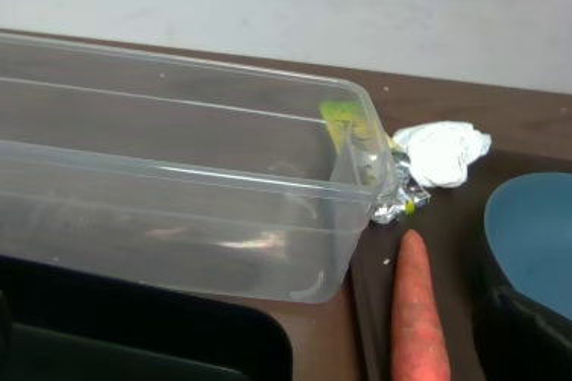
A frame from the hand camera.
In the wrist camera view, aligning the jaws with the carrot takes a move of 88 mm to the right and 136 mm down.
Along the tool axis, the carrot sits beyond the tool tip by 104 mm.
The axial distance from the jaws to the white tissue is 321 mm.
